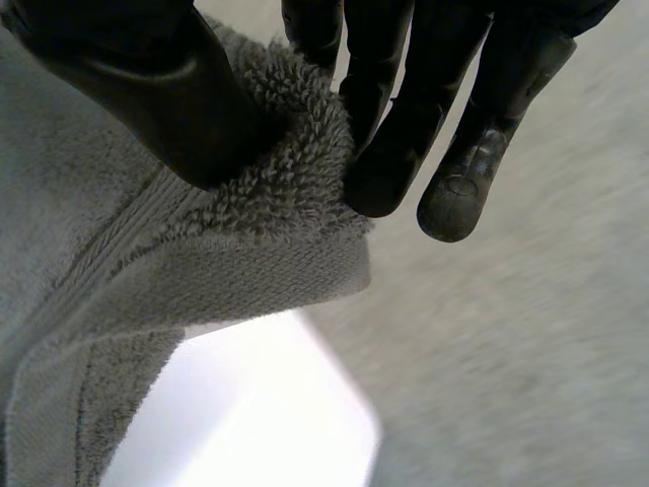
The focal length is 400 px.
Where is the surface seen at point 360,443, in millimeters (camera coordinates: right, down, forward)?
(66, 341, 666)

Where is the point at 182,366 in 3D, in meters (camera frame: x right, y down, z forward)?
(-0.164, 0.149, 0.469)

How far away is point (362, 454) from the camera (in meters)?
0.657

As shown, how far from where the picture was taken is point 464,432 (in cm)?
71.3

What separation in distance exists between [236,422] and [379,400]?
1.174 feet

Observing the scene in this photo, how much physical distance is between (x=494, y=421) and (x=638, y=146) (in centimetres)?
49.0

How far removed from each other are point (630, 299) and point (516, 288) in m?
0.156

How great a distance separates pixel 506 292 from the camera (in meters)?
0.650

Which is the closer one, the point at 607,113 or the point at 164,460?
the point at 164,460

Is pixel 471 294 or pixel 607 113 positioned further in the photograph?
pixel 471 294

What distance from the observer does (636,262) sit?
582 mm

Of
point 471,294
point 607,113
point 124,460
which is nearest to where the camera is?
point 124,460

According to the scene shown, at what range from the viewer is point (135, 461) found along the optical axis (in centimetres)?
36.2

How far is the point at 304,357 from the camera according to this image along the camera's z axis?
0.687 meters

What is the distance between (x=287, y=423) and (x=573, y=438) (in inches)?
18.88

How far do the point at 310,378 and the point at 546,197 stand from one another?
47.0cm

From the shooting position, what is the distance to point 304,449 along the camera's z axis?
548 millimetres

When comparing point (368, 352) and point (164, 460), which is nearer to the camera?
point (164, 460)

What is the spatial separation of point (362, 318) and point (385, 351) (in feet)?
0.246

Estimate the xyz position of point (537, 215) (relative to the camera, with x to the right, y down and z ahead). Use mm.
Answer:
(336, -38, 615)

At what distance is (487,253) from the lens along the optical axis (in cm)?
64.9

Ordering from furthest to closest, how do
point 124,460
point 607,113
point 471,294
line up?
point 471,294
point 607,113
point 124,460

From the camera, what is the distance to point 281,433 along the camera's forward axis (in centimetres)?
52.9
